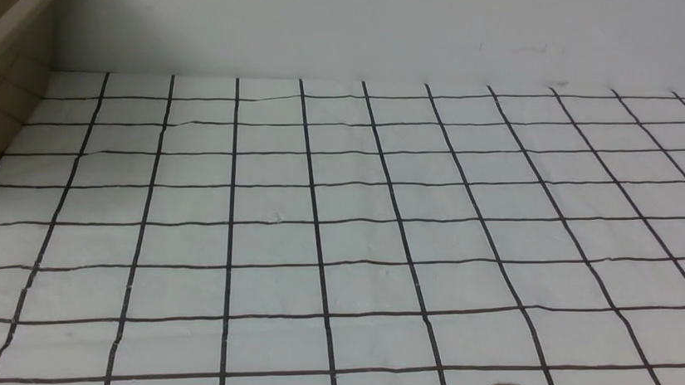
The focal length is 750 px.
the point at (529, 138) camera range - 0.521m
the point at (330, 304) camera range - 0.365m
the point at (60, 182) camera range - 0.442m
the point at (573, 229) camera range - 0.432m
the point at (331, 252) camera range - 0.400m
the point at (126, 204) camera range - 0.427m
